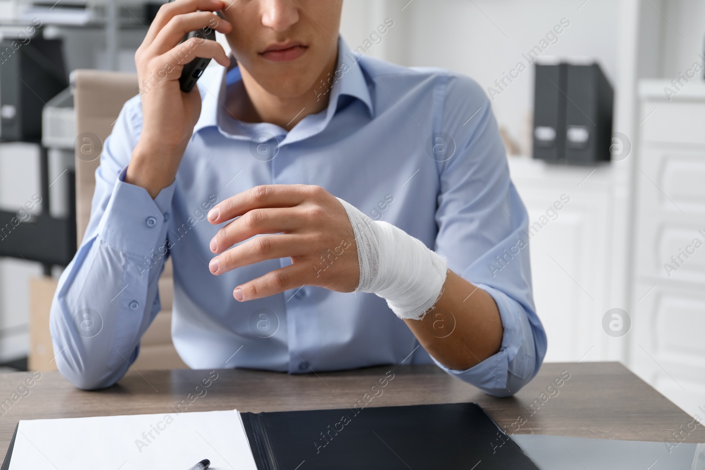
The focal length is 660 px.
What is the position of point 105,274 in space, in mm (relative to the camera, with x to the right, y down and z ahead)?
(-342, 54, 909)

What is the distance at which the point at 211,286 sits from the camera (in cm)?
102

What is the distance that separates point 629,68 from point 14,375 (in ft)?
6.50

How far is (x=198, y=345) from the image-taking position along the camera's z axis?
1.04 m

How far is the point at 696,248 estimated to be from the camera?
2.04 metres

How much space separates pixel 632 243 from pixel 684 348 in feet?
1.22

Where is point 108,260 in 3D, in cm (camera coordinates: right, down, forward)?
(-34, 4, 91)

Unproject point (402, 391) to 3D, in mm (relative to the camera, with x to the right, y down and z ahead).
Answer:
(63, 196, 820)

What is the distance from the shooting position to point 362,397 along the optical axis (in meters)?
0.79

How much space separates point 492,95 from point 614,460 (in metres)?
2.19

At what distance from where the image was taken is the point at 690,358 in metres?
2.10

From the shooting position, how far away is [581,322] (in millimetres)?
2295

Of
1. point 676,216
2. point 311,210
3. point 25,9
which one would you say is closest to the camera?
point 311,210

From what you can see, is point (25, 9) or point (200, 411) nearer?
point (200, 411)

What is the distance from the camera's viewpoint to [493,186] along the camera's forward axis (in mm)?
1005

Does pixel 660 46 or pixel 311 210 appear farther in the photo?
pixel 660 46

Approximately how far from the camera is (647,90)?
2.10m

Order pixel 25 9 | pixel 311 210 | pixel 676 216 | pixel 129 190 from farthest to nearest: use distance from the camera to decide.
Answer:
pixel 25 9
pixel 676 216
pixel 129 190
pixel 311 210

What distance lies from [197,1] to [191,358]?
549mm

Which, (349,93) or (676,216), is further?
(676,216)

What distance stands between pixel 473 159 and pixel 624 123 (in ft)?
4.40

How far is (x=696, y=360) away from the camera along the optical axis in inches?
82.0

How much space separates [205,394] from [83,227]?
0.59 metres
